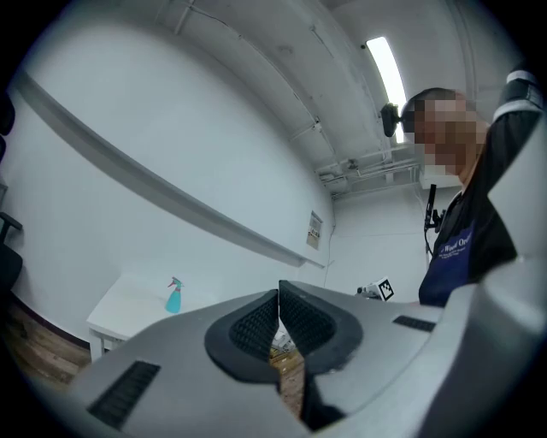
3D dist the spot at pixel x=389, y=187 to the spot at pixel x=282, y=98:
8.4 feet.
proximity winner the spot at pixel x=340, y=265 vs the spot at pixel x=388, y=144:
The spot at pixel x=388, y=144.
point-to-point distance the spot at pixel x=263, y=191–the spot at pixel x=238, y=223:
1.4 feet.
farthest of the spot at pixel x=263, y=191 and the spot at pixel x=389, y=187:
The spot at pixel x=389, y=187.
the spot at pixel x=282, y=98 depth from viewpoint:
4.4 feet.
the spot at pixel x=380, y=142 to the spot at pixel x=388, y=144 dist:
0.4 feet.
